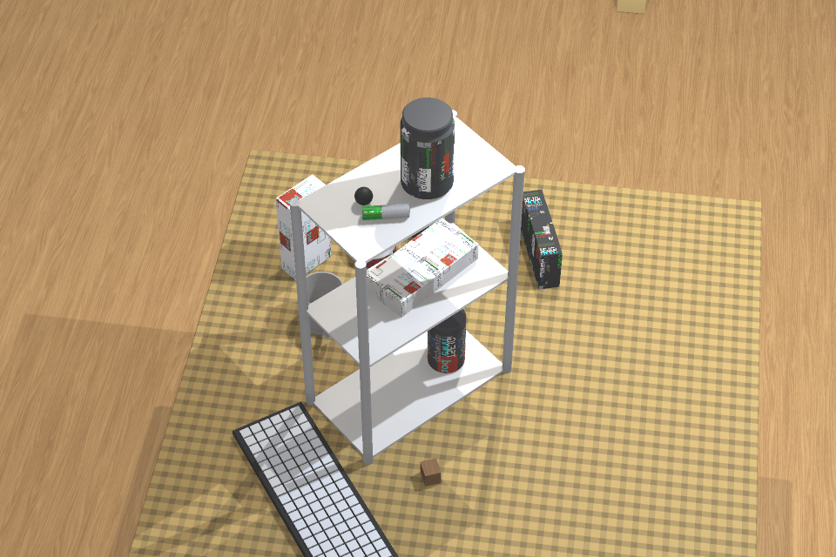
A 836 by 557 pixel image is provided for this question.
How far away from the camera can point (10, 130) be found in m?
4.418

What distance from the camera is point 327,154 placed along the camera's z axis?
4.358 meters

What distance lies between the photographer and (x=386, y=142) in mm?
4388

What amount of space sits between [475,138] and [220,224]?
1.666 m

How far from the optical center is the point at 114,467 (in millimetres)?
3712

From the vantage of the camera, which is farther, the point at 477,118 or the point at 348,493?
the point at 477,118

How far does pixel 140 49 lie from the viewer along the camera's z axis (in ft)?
15.187

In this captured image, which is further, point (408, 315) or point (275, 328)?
point (275, 328)

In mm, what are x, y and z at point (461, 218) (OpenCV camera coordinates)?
(83, -113, 3203)

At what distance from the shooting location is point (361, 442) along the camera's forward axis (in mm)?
2853

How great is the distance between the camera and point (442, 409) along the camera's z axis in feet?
9.510

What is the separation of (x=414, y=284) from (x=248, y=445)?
0.408 metres

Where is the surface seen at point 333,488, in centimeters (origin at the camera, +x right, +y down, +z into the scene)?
(-14.0, 34.6, 277.8)

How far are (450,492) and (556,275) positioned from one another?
1.612 ft

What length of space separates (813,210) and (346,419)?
5.880ft

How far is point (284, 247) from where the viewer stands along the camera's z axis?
306.1 cm

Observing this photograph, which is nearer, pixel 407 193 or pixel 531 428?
pixel 407 193
